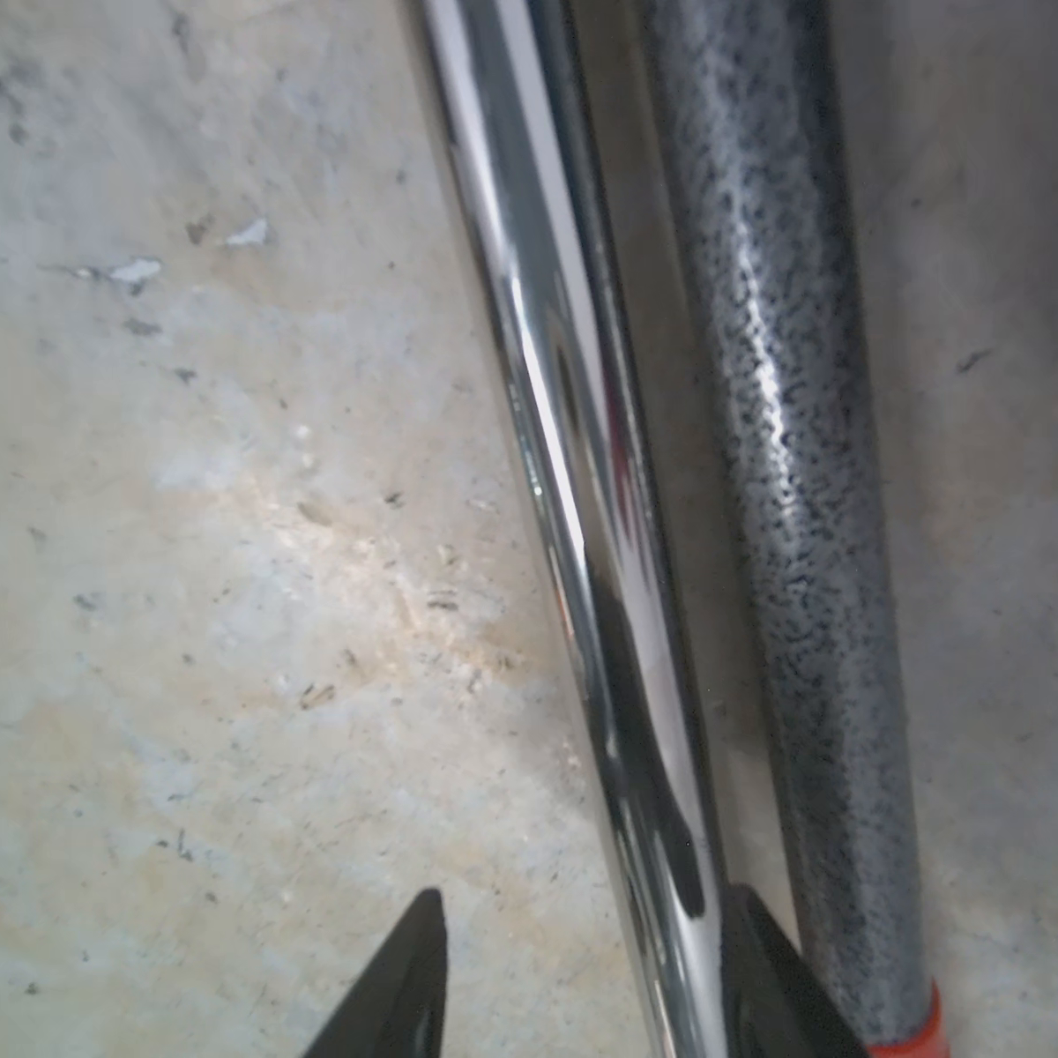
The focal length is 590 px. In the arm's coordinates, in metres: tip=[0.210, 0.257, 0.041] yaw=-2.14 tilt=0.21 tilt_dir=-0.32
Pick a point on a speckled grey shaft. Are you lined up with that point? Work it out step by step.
Speckled grey shaft: pixel (738, 56)
Going straight down, the gripper lands at: (595, 861)
Error right in the image: about 0.015 m
Error up in the image: about 0.106 m
Image right, in the arm's axes = (cos(yaw), sin(yaw)) = (cos(-2.14), sin(-2.14)) = (-0.539, -0.842)
Image up, in the arm's axes = (-sin(yaw), cos(yaw)) = (0.842, -0.539)
Move = error right * image right + error up * image up = 0.015 * (-0.539, -0.842) + 0.106 * (0.842, -0.539) = (0.081, -0.070) m
New position = tip + move = (0.210, 0.257) + (0.081, -0.070) = (0.291, 0.187) m
Distance to move = sqrt(0.081^2 + (-0.070)^2) = 0.107 m
Lined up (within 0.02 m)? 0.107 >= 0.02, so no
